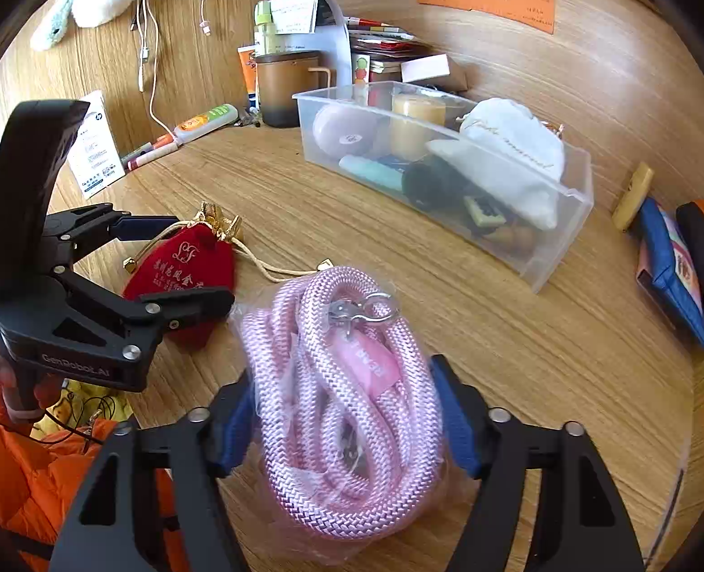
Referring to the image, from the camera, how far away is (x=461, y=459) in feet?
0.22

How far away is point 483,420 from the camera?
0.07 m

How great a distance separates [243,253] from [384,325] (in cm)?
11.1

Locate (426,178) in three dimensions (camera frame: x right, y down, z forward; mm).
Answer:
(53, -77, 184)

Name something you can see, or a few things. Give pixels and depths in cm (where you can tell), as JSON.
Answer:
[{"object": "bin", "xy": [442, 171], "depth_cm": 17.1}, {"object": "bagged pink rope coil", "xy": [342, 397]}, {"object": "blue pouch", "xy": [672, 279]}]

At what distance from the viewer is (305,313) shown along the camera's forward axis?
0.366 ft

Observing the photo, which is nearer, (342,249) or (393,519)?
(393,519)

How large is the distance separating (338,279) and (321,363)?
41 millimetres

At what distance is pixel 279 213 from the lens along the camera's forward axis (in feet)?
0.68

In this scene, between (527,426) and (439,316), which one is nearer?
(527,426)

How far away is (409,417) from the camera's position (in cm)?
9.2

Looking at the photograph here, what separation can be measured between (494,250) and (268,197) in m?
0.18

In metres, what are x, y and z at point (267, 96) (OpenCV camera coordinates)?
(-0.117, -0.264, 0.311)

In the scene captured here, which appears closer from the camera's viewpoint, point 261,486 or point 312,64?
point 261,486

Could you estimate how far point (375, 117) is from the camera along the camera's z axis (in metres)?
0.17

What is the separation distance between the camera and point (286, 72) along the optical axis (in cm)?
27.8

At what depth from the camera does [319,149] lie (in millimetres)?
245

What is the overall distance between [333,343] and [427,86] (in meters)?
0.36
